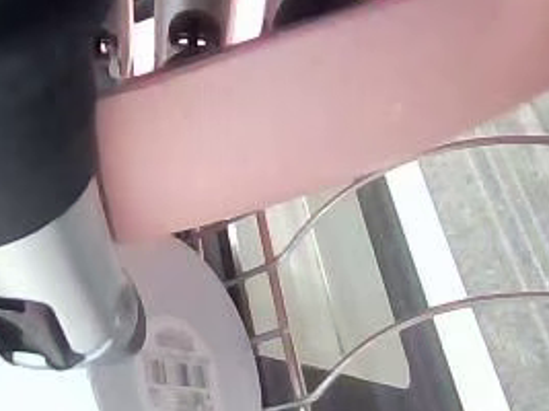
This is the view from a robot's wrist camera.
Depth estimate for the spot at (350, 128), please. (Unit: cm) 9.1 cm
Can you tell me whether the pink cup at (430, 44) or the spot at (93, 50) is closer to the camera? The spot at (93, 50)
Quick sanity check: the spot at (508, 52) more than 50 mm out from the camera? Yes
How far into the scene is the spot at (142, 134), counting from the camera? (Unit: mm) 83 mm
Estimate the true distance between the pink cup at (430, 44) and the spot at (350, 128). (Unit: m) 0.014 m
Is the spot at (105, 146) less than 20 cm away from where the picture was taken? Yes
